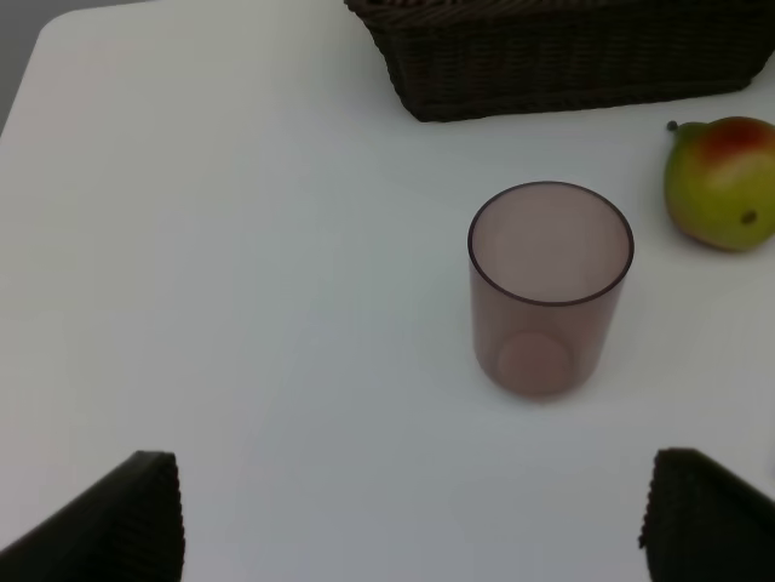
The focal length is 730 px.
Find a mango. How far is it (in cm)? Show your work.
Position in the image: (723, 182)
Edges: (719, 119), (719, 249)
Span in pixels = 249 − 119 = 130 px
Physical span ≈ 6.5 cm
Depth = focal length × physical span / span in pixels = 730 × 6.5 / 130 = 36.5 cm
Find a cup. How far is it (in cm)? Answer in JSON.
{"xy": [551, 292], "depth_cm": 34.0}
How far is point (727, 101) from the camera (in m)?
0.450
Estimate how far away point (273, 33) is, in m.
0.544
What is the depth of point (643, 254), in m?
0.396
